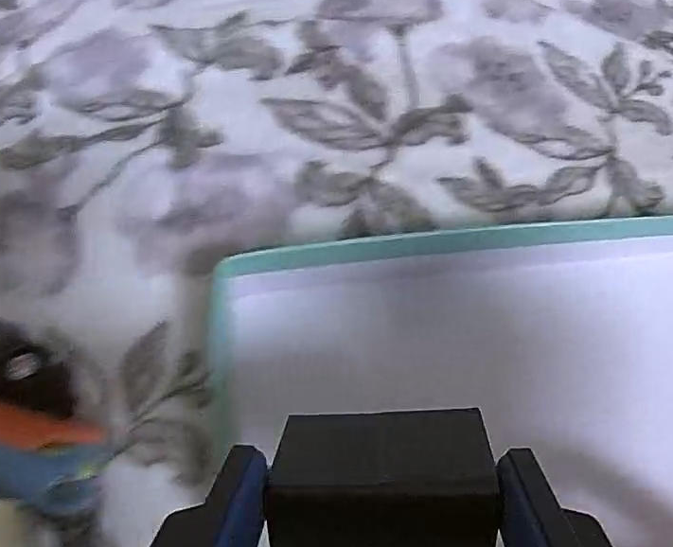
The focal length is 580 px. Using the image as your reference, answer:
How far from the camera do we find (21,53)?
28.8 centimetres

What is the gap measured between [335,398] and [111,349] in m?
0.092

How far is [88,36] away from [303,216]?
177 millimetres

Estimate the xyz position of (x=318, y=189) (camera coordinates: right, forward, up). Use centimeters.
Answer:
(-0.8, 24.9, 3.6)

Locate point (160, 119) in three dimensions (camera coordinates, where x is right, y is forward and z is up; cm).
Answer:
(-8.5, 26.4, 7.4)

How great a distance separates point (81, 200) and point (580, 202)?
231 mm

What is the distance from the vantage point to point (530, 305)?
230mm

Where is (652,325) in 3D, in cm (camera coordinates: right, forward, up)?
(13.8, 22.8, -2.1)

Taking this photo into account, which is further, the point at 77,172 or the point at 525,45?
the point at 525,45

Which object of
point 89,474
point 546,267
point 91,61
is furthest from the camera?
point 91,61

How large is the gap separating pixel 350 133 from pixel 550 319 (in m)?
0.123

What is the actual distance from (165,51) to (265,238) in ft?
0.401

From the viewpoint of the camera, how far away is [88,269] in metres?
0.233

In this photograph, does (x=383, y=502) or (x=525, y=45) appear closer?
(x=383, y=502)

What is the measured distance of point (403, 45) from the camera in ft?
0.956

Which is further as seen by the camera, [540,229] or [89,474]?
[540,229]

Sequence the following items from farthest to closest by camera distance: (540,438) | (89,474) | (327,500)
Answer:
(540,438)
(89,474)
(327,500)

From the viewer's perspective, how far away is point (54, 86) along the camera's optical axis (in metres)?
0.270

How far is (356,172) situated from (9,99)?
0.621ft

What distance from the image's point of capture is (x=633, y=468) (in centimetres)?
20.1

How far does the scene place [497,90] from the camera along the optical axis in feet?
0.926

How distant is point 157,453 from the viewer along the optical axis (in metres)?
0.203

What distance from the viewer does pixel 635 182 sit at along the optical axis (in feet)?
0.864
